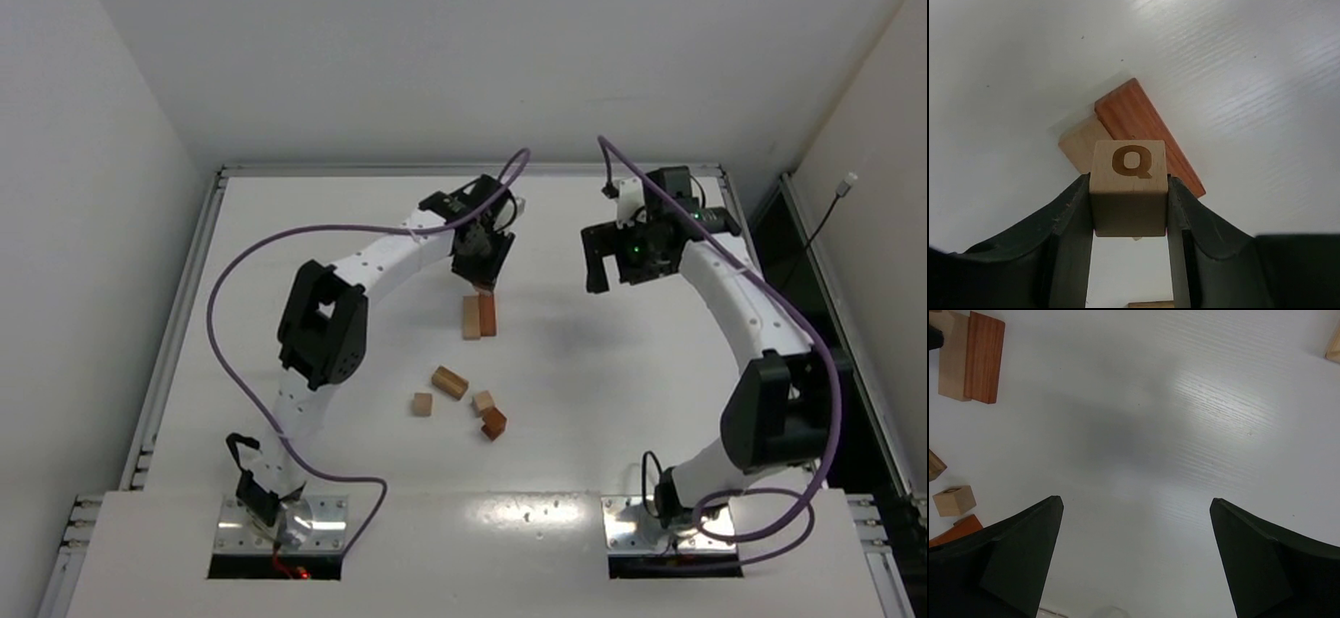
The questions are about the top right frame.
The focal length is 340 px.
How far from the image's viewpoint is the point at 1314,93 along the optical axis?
21.2cm

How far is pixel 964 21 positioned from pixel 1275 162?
21.1 cm

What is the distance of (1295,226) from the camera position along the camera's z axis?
261mm

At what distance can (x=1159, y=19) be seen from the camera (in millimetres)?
186

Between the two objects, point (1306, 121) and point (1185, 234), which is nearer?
point (1185, 234)

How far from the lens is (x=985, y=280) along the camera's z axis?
0.049 metres

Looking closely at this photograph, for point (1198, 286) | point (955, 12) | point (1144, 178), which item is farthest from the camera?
point (955, 12)

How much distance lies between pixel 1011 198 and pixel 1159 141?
0.132m

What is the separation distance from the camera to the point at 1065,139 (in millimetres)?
200

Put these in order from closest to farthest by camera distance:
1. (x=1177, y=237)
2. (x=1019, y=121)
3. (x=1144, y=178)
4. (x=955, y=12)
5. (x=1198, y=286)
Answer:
1. (x=1198, y=286)
2. (x=1177, y=237)
3. (x=1144, y=178)
4. (x=955, y=12)
5. (x=1019, y=121)

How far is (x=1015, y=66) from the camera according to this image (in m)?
0.192

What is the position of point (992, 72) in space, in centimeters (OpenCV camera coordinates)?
(-8.1, -4.7, 19.2)

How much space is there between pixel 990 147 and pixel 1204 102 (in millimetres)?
136

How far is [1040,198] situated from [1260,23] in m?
0.178

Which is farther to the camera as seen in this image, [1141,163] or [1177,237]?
[1141,163]

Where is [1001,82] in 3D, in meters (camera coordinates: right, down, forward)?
(-0.077, -0.041, 0.195)

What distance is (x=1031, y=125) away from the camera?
0.683 feet

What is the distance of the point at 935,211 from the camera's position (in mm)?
230

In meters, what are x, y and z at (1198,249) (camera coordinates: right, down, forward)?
(0.013, 0.019, 0.066)

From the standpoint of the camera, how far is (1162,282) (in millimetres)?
276

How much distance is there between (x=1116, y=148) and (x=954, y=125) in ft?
0.395

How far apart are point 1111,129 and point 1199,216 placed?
4.45 inches

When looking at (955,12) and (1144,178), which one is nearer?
(1144,178)
